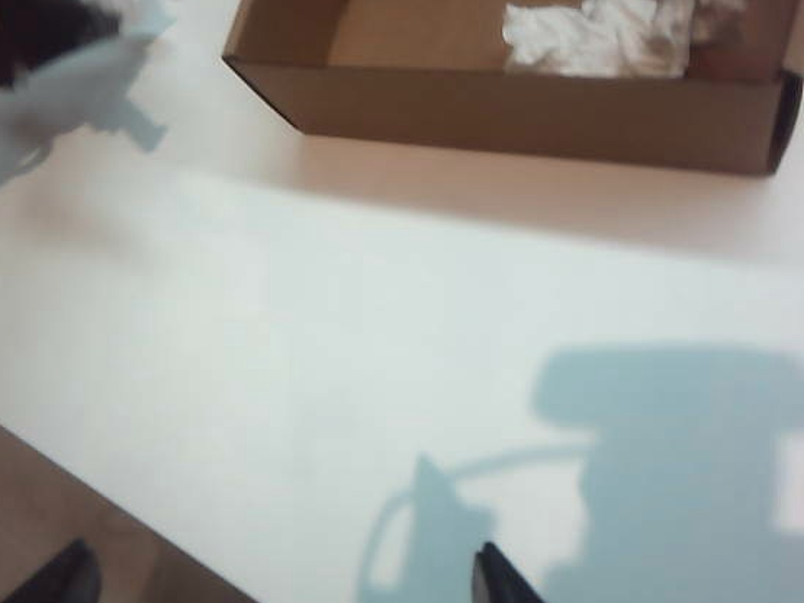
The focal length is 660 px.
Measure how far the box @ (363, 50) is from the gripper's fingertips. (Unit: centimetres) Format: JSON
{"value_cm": 27.5}
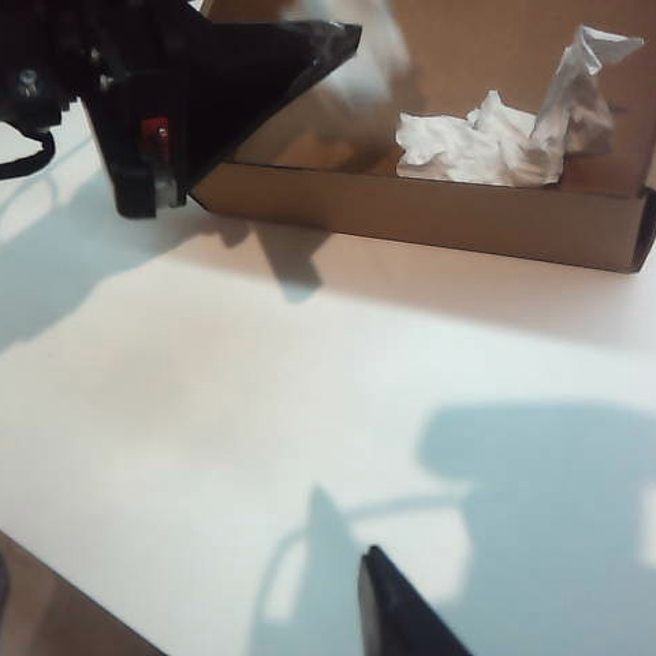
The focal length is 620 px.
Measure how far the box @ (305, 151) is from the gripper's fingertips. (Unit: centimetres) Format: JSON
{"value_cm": 26.2}
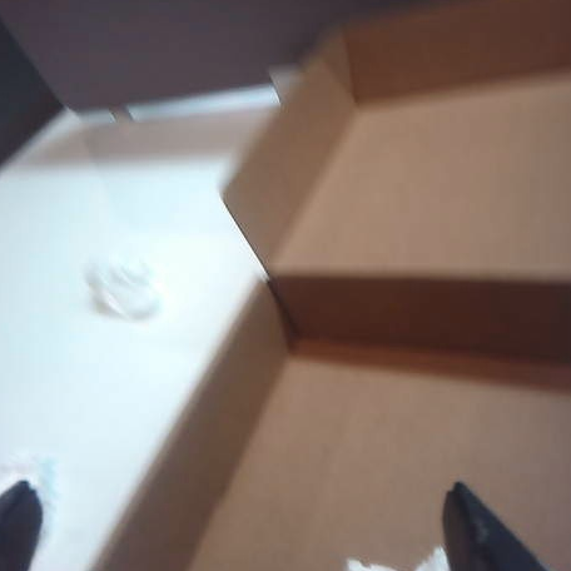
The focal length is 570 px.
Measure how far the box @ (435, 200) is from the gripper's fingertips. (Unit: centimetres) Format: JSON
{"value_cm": 27.6}
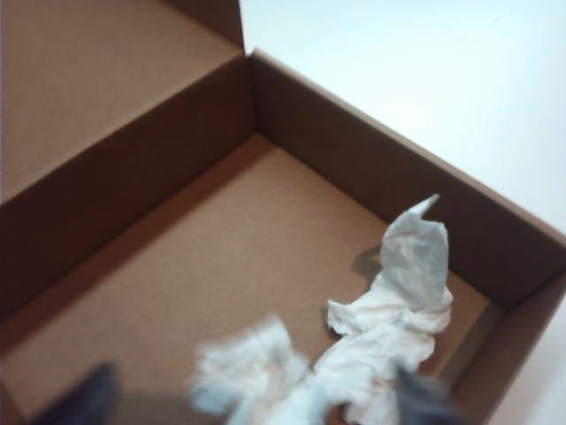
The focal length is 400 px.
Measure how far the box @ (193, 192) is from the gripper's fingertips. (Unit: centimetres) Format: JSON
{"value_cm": 16.1}
